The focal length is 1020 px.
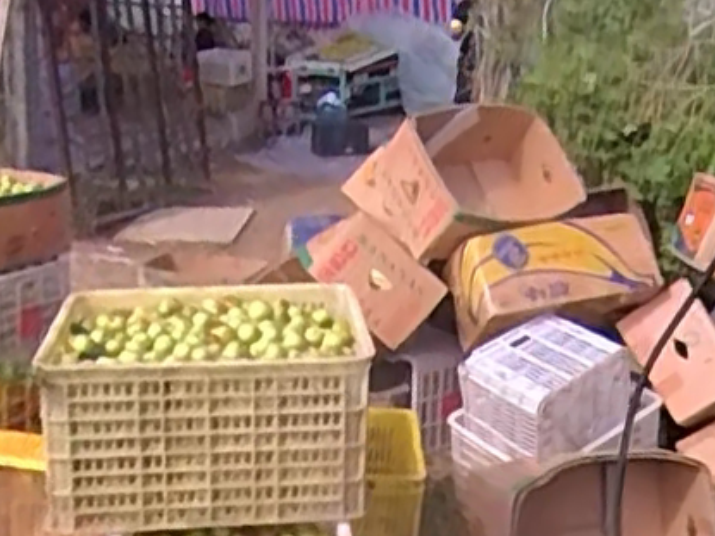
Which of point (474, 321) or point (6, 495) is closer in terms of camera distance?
point (6, 495)

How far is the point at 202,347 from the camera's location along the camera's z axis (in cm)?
161.5

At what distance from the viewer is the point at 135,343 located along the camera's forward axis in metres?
1.64

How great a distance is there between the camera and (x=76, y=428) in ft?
4.96

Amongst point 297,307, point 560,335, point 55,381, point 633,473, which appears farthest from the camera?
point 560,335

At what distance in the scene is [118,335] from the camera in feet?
5.69

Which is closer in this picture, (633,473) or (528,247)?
(633,473)

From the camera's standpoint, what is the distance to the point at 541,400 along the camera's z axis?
2623 mm

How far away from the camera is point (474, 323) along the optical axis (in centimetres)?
292.6

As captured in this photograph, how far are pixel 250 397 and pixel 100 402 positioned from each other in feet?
0.70

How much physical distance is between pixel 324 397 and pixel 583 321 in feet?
4.99

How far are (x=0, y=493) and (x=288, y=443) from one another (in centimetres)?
137.7

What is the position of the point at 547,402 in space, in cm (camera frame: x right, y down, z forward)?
(48.5, 34.3, 261.7)

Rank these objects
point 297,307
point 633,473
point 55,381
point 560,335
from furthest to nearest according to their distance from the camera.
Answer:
1. point 560,335
2. point 633,473
3. point 297,307
4. point 55,381

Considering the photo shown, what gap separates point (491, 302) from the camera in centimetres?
292.2

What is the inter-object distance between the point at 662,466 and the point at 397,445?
71.1 centimetres

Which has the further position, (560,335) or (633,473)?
(560,335)

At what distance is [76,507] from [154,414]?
0.18 meters

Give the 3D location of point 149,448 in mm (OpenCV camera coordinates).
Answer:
(-306, 265, 1545)

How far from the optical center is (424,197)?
2953mm

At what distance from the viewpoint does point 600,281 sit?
2.89m

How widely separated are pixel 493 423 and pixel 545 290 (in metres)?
0.40

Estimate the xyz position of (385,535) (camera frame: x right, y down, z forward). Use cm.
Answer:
(7.1, 66.8, 261.6)
